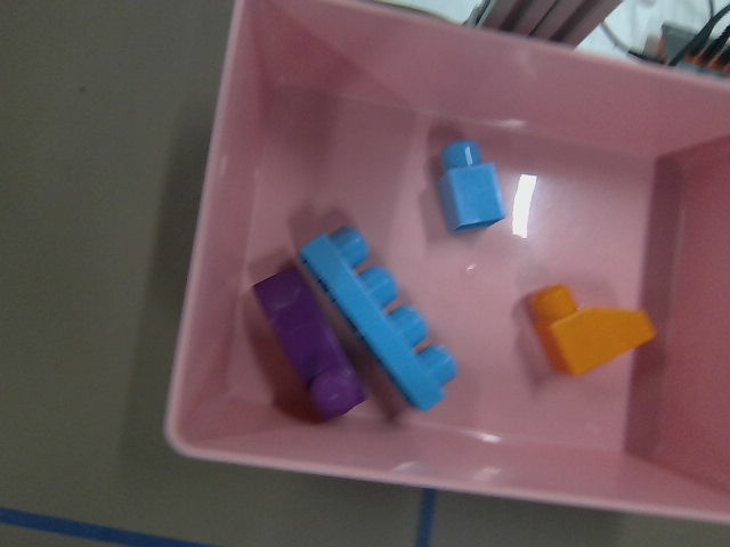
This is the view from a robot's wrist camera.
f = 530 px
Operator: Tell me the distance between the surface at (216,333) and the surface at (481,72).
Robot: About 215 millimeters.
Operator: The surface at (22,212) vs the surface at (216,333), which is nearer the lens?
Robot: Looks like the surface at (216,333).
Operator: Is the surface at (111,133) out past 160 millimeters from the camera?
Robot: yes
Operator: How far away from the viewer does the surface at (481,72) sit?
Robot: Approximately 311 millimeters.
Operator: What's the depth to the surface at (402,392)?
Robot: About 332 millimeters from the camera.
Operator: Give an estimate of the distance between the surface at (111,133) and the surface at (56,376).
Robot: I get 162 millimeters.
